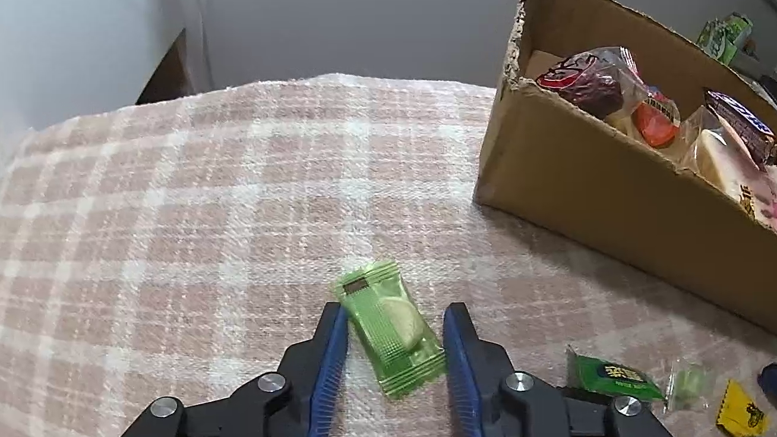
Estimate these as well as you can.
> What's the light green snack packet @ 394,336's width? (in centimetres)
Approximately 2 cm.
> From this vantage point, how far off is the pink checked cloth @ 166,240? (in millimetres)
Approximately 135 mm.
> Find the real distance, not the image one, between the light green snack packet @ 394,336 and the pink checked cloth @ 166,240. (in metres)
Approximately 0.10 m.
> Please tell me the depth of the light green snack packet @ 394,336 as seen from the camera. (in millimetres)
Approximately 119 mm.
